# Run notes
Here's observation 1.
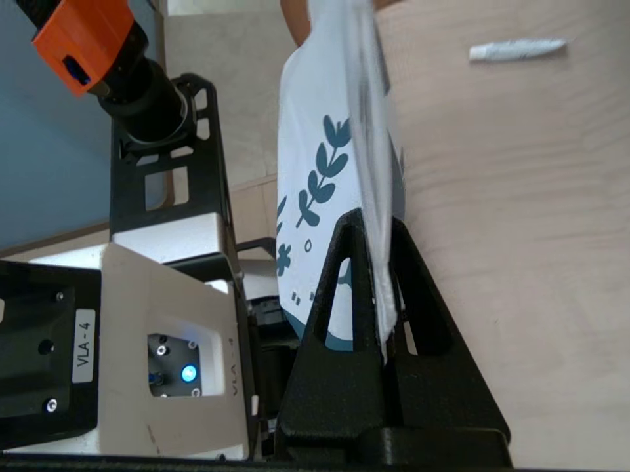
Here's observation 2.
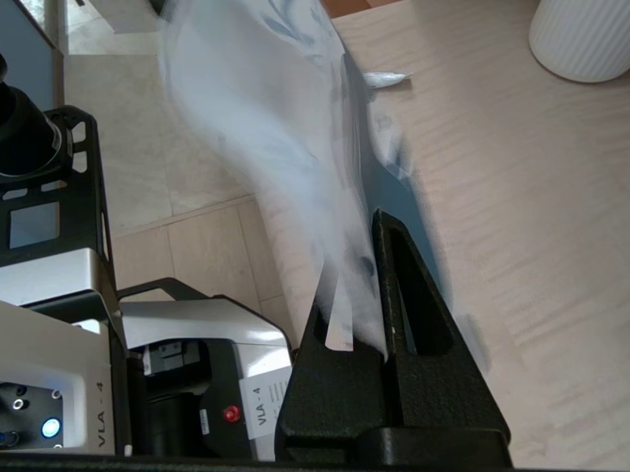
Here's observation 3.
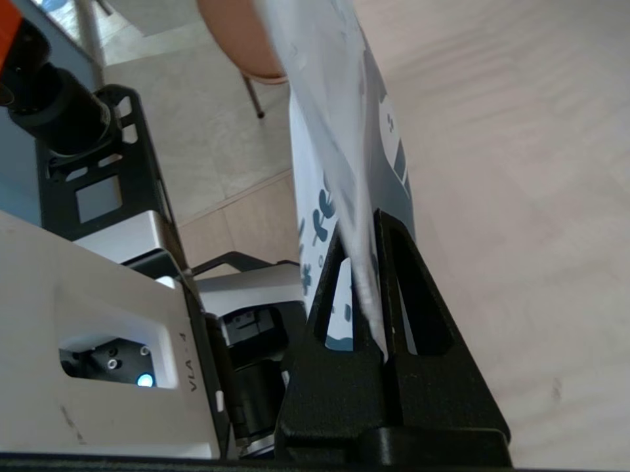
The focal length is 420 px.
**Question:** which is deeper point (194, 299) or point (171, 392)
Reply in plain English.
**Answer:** Point (194, 299) is farther.

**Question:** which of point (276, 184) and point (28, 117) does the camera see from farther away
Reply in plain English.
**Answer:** Point (276, 184) is further.

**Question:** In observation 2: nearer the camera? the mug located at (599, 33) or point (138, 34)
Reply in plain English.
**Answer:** The mug located at (599, 33), I think.

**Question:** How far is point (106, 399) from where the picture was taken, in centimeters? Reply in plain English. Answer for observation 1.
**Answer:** Around 24 cm.

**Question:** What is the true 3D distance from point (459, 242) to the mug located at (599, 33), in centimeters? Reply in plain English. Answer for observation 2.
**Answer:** That's roughly 19 cm.

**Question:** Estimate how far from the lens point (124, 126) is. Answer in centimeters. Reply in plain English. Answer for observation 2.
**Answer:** 143 cm, roughly.

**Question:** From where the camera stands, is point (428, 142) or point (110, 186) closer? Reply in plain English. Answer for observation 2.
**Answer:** Closer: point (428, 142)

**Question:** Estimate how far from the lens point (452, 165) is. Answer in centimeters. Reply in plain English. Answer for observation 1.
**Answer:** It's roughly 31 cm from the lens.

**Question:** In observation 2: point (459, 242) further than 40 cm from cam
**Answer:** No.

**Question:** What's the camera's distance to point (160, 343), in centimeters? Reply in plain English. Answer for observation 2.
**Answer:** The camera is 84 cm from point (160, 343).

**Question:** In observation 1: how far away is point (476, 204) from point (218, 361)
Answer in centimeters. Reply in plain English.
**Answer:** It's about 30 cm.

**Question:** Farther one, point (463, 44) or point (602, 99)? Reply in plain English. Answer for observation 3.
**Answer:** Point (463, 44) is more distant.

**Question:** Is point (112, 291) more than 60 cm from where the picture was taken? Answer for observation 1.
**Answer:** No.

